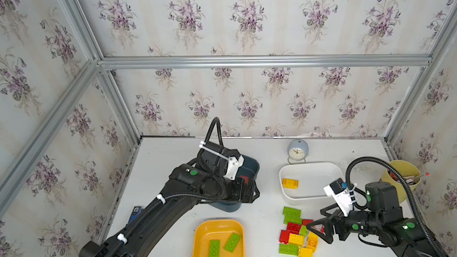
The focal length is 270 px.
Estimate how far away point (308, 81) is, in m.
1.102
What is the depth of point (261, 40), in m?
0.980
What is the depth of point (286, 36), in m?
0.971
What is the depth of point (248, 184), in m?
0.729
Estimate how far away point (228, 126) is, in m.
1.243
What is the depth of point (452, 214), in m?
0.925
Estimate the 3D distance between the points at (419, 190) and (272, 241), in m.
0.656
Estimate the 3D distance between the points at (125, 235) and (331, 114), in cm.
101.1
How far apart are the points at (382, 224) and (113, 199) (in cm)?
98.2
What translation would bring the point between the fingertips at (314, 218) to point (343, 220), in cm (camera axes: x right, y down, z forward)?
5.5, -1.1, -8.8
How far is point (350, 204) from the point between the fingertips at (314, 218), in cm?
11.9
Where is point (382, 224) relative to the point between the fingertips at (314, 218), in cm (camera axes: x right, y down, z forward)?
12.0, -1.8, -15.9
